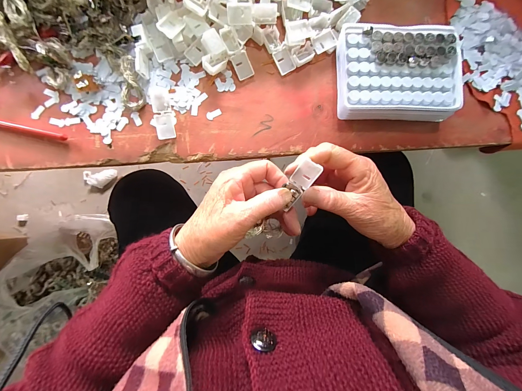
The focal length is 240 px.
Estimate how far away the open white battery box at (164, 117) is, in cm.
27.5
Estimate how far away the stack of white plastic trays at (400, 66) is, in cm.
27.3
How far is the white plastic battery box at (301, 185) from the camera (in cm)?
22.0
